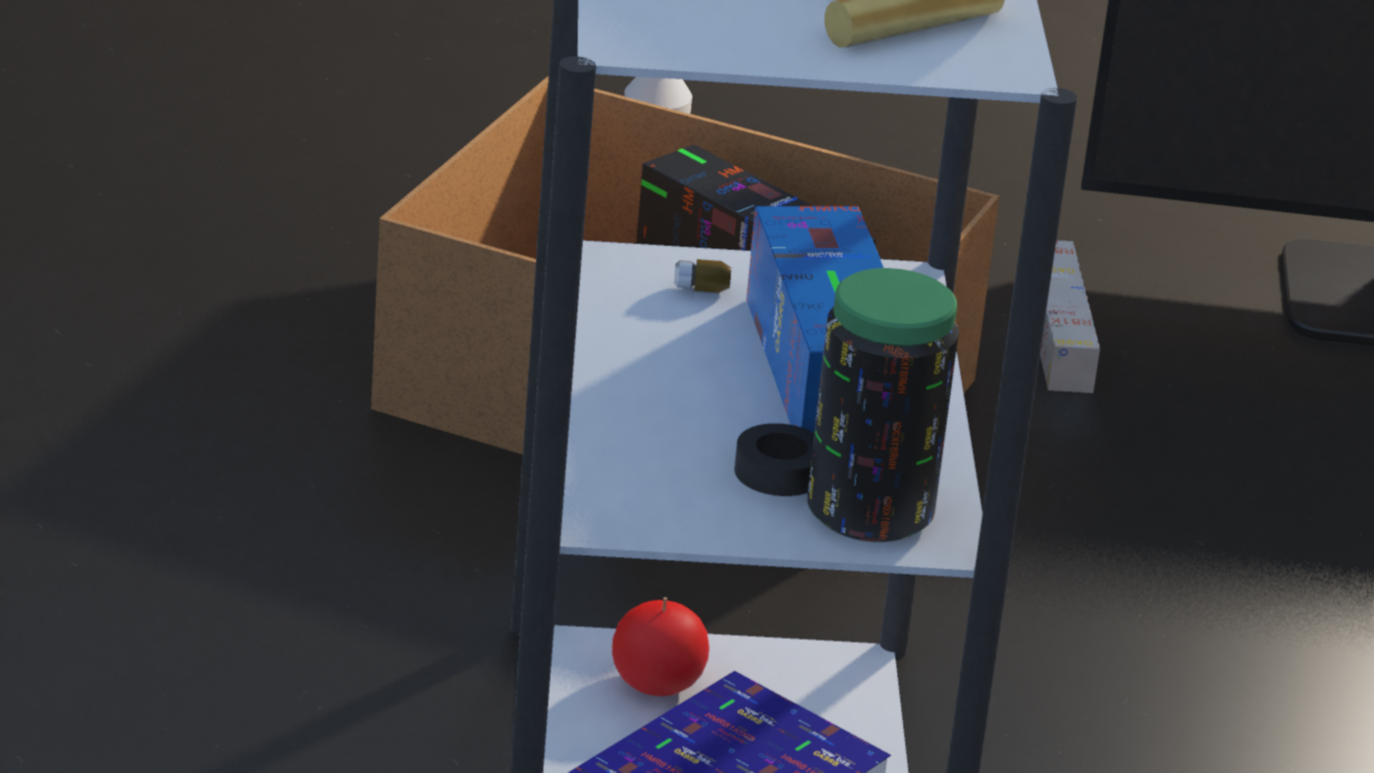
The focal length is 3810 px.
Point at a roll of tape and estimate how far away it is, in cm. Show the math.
Pixel: (774, 459)
Edges: (735, 454), (810, 463)
Size in pixels = sqrt((810 - 735)^2 + (463 - 454)^2) = 76 px
True size ≈ 4.6 cm
Depth = focal length * true size / size in pixels = 3810 * 4.6 / 76 = 230.6 cm
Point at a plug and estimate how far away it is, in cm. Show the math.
Pixel: (703, 276)
Edges: (674, 273), (731, 277)
Size in pixels = sqrt((731 - 674)^2 + (277 - 273)^2) = 57 px
True size ≈ 3.8 cm
Depth = focal length * true size / size in pixels = 3810 * 3.8 / 57 = 254.0 cm
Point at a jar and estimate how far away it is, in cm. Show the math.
Pixel: (883, 404)
Edges: (868, 541), (899, 269)
Size in pixels = sqrt((899 - 868)^2 + (541 - 269)^2) = 274 px
True size ≈ 16.4 cm
Depth = focal length * true size / size in pixels = 3810 * 16.4 / 274 = 228.0 cm
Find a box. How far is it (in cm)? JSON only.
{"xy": [1069, 328], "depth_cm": 312.3}
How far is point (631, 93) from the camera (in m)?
3.325
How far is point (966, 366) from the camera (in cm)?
308.6
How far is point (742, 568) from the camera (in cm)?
284.7
